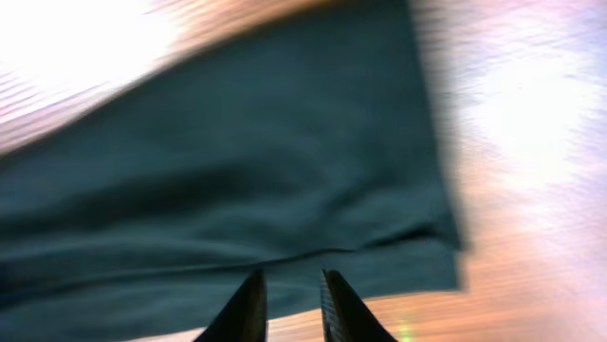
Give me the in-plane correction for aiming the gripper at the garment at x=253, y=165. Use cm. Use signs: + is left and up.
[2.2, 1.3]
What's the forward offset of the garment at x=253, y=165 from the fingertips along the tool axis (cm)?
6.1
